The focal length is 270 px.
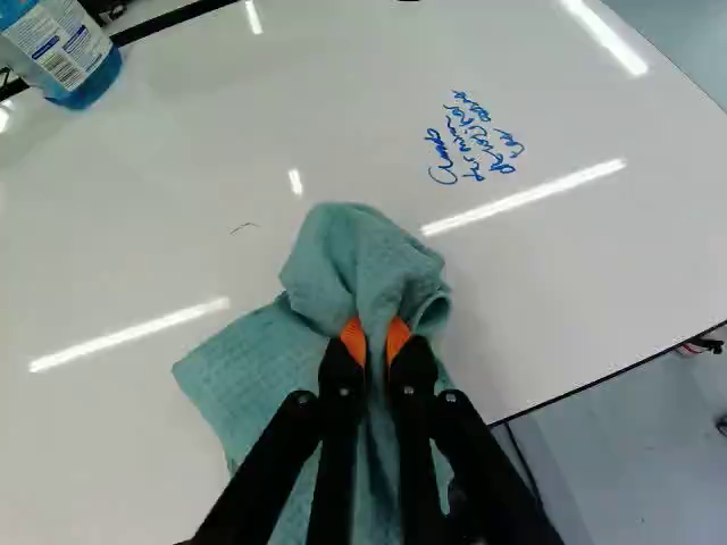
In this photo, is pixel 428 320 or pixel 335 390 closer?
pixel 335 390

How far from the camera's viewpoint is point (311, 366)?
161 mm

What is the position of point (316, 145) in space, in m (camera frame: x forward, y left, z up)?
(0.277, 0.059, 0.140)

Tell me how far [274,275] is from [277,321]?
0.245ft

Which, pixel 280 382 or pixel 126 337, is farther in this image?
pixel 126 337

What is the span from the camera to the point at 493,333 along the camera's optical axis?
0.20m

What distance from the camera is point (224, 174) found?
276 mm

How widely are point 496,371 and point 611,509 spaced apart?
3.264ft

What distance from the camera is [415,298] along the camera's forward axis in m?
0.15

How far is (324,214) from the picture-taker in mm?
166

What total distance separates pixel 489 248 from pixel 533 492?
0.92 metres

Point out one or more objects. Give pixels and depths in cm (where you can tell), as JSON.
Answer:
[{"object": "bottle", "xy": [97, 83], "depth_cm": 32.7}, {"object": "label", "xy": [72, 49]}]

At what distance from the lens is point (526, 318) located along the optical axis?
0.20m

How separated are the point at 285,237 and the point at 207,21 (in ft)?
1.24

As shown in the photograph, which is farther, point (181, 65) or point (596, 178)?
point (181, 65)

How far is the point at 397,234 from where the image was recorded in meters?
0.16

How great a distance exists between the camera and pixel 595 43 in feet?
0.95

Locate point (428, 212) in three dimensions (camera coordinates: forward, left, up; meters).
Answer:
(0.241, -0.048, 0.062)
